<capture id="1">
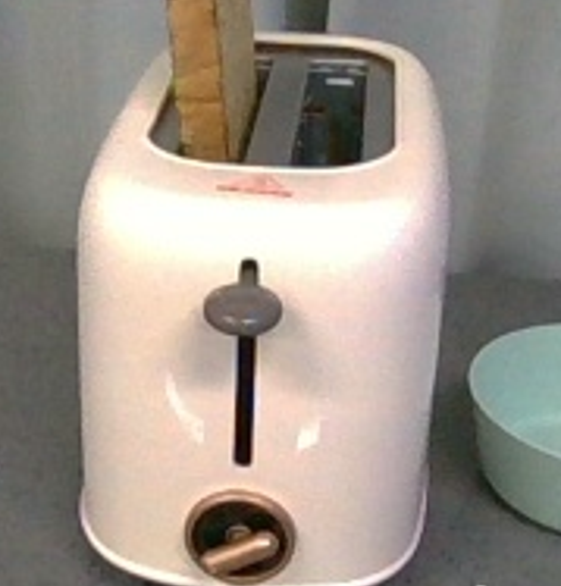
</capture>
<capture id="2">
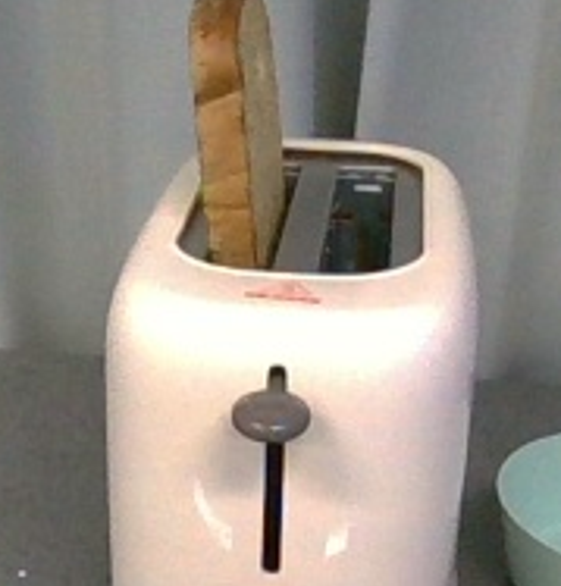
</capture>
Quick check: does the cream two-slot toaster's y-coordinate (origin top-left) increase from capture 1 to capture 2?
Yes
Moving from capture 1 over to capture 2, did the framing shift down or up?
Up
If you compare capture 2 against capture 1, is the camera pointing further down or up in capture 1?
Down
